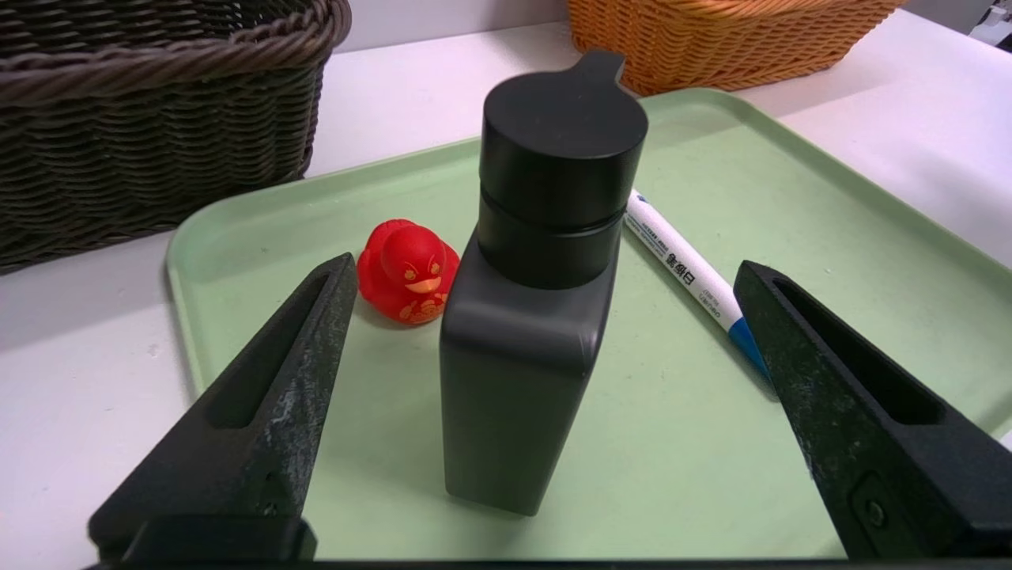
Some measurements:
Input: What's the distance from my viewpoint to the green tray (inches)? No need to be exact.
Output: Estimated at 8 in.
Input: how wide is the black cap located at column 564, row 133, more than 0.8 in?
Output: yes
